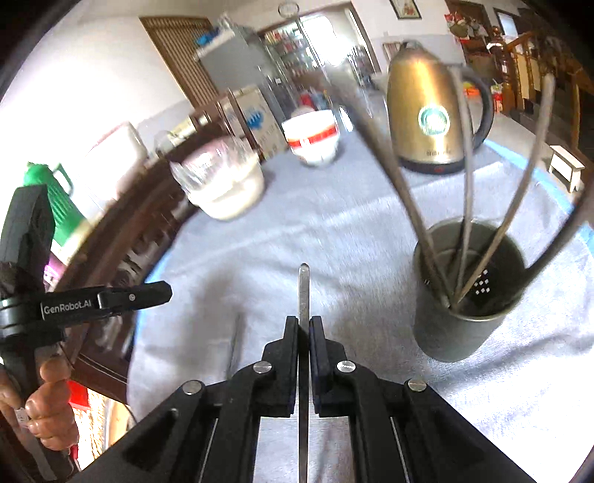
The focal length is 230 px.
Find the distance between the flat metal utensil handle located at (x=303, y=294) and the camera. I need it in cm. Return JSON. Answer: {"result_cm": 13.4}
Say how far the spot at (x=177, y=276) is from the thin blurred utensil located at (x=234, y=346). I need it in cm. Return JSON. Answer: {"result_cm": 24.5}
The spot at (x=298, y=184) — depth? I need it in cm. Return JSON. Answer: {"result_cm": 46.0}
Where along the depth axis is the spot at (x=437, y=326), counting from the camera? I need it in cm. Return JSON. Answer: {"result_cm": 12.2}
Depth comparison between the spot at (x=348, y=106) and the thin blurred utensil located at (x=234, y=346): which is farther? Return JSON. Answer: {"result": "thin blurred utensil located at (x=234, y=346)"}
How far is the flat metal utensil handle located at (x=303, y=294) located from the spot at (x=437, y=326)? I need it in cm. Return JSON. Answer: {"result_cm": 8.8}
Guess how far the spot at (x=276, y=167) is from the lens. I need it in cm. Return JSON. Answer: {"result_cm": 58.0}
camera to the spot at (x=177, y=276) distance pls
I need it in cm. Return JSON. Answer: {"result_cm": 42.1}
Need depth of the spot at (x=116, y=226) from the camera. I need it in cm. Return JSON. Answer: {"result_cm": 40.5}
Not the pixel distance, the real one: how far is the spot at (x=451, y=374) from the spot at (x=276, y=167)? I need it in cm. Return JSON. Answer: {"result_cm": 59.2}
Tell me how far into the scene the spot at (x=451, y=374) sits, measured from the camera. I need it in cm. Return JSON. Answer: {"result_cm": 14.9}
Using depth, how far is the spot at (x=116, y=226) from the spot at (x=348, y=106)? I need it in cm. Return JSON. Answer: {"result_cm": 55.2}
